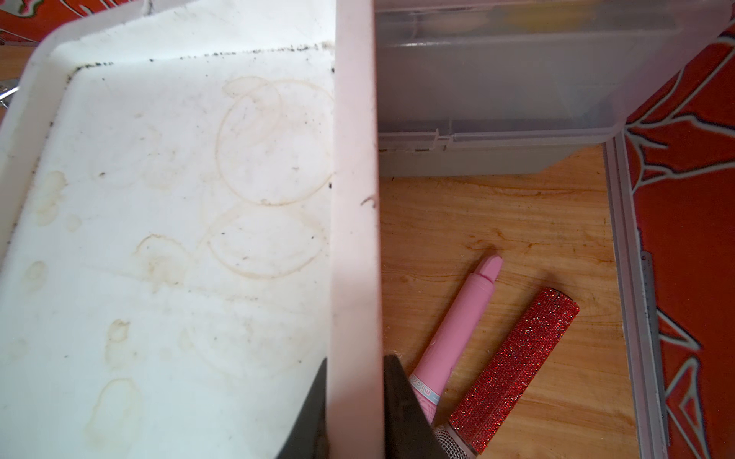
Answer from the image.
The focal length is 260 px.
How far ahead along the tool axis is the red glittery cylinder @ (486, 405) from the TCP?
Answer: 10.0 centimeters
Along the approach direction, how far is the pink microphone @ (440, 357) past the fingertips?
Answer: 13.3 centimeters
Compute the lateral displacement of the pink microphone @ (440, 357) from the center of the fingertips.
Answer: Right 8.6 centimeters
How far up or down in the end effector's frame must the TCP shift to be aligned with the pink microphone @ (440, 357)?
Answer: Down 16.5 centimeters
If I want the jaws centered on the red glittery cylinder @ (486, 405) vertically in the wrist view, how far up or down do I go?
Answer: Down 19.1 centimeters
